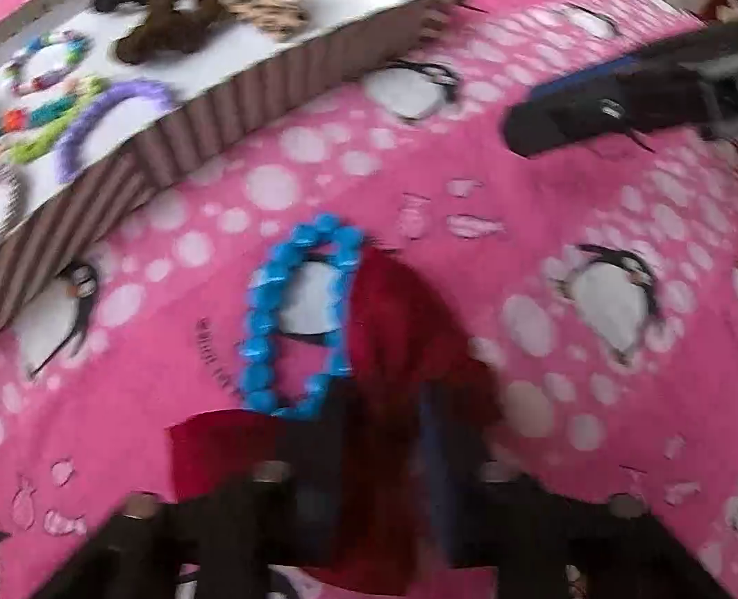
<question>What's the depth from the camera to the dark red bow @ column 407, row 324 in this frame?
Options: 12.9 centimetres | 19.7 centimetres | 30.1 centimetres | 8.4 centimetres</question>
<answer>12.9 centimetres</answer>
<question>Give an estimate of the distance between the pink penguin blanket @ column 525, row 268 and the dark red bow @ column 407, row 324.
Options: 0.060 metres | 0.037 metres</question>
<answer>0.060 metres</answer>
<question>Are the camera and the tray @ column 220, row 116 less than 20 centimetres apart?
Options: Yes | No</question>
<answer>Yes</answer>
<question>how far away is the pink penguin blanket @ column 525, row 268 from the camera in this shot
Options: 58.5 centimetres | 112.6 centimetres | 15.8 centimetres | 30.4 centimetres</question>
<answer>15.8 centimetres</answer>
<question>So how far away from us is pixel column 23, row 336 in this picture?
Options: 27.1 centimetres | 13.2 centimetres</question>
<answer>13.2 centimetres</answer>
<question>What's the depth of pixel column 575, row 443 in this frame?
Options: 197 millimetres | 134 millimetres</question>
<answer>134 millimetres</answer>
